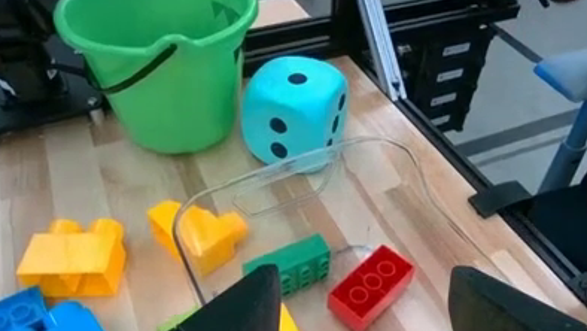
What's the span of the small red plastic brick at pixel [370, 288] along its longest direction?
1. 12.4 centimetres 2. 22.8 centimetres 3. 6.8 centimetres 4. 41.8 centimetres
3

Give the depth of the small red plastic brick at pixel [370, 288] relative to the camera.
1. 71.8 centimetres 2. 35.1 centimetres 3. 146.9 centimetres
2

Does a 8.1 centimetres opening suffice to grasp the small red plastic brick at pixel [370, 288] across its width?
1. No 2. Yes
2

